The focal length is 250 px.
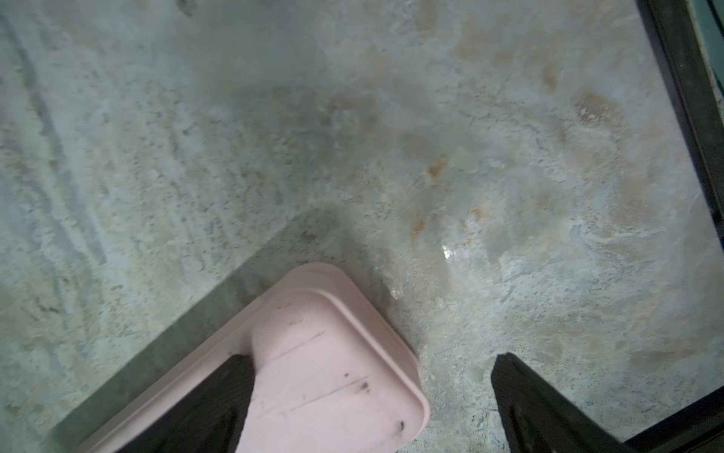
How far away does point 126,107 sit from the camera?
9.6 centimetres

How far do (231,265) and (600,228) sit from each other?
174 mm

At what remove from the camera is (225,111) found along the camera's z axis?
99 mm

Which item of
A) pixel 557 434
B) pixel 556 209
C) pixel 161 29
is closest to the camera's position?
pixel 557 434

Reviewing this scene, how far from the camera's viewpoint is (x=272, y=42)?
9.3 centimetres

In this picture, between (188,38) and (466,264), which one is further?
(466,264)

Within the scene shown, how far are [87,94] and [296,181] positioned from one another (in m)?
0.081

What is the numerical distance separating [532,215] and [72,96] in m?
0.192

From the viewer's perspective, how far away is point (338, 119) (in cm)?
10.2

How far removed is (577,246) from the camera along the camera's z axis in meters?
0.123

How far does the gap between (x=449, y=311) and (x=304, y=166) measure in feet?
0.317

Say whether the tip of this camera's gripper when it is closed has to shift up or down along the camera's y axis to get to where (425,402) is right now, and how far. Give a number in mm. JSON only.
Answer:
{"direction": "down", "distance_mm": 22}

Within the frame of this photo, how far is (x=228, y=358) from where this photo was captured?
0.095 meters

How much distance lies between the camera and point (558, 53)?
99mm

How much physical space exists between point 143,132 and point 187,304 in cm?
7.2

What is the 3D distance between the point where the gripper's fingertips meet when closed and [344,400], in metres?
0.020

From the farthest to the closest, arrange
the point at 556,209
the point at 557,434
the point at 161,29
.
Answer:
the point at 556,209 → the point at 161,29 → the point at 557,434

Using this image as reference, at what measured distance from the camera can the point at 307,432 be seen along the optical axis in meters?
0.107

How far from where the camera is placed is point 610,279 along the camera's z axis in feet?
0.424

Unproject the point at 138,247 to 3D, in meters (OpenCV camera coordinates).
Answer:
(-0.100, 0.010, 0.112)

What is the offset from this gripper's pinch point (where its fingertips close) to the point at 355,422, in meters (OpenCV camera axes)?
(-0.004, 0.027, 0.012)

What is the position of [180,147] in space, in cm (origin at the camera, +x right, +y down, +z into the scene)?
(-7.3, -2.9, 10.1)

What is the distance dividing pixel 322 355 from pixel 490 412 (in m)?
0.120

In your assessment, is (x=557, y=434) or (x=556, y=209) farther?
(x=556, y=209)

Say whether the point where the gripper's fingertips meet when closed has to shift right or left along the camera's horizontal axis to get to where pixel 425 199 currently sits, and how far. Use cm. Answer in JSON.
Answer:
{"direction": "right", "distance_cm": 2.7}

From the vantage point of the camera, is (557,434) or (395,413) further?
(395,413)

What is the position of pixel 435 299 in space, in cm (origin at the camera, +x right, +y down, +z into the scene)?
(3.6, 3.5, 12.8)
